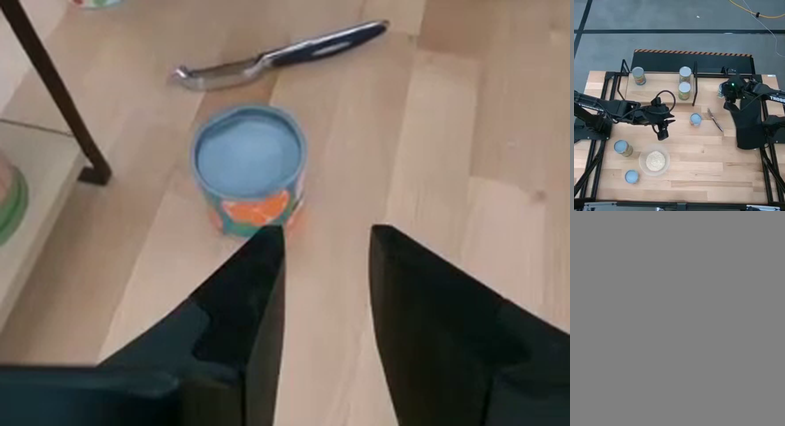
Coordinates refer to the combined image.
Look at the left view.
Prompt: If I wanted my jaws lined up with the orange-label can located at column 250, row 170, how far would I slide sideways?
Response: left by 1 inch

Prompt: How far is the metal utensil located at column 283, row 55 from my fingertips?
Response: 12 inches

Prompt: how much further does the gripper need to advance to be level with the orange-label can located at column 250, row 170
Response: 8 inches

